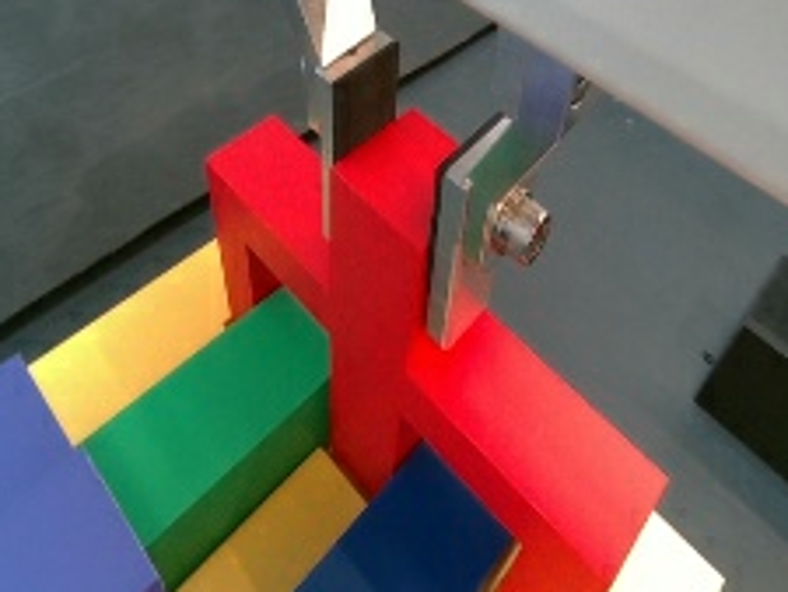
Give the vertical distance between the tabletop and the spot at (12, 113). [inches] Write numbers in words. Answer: Two inches
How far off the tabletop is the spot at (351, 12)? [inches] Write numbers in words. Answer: Seven inches
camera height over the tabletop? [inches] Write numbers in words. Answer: Nine inches
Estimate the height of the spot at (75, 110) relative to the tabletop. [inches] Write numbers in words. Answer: Two inches
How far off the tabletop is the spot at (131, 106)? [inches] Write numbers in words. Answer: Two inches
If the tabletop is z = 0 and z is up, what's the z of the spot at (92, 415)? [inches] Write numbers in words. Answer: Two inches
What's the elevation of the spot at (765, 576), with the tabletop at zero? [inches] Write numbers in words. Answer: Zero inches
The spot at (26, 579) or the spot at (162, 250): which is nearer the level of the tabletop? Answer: The spot at (162, 250)
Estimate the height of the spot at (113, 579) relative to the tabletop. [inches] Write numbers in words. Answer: Five inches
